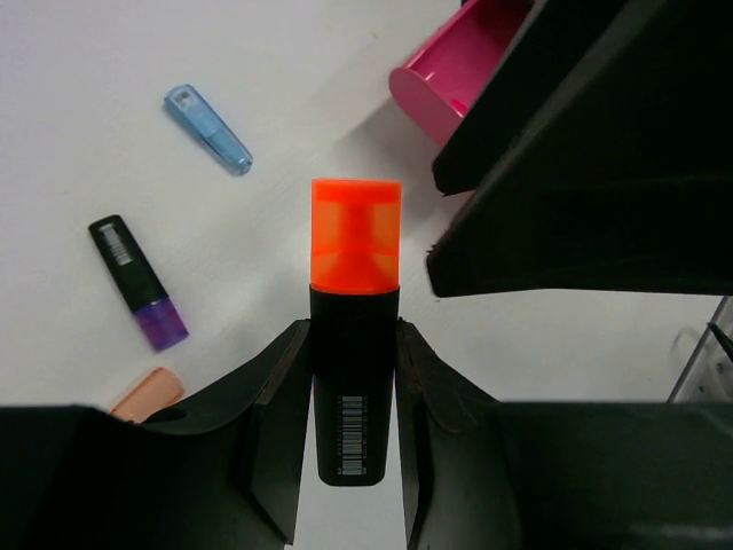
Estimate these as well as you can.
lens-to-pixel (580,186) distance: 90 millimetres
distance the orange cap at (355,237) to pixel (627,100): 72 millimetres
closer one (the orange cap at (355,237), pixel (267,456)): pixel (267,456)
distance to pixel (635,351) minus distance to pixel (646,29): 393 millimetres
